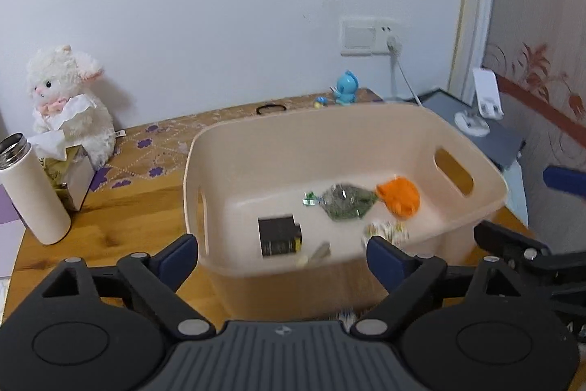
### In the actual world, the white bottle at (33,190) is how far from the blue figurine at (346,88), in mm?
About 588mm.

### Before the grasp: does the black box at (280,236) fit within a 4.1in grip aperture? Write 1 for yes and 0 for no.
1

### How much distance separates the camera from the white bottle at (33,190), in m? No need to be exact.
The depth is 0.29m.

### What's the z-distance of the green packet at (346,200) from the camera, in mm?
369mm, roughly.

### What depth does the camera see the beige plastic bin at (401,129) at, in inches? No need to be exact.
It's 15in away.

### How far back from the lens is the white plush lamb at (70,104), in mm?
The depth is 402mm.

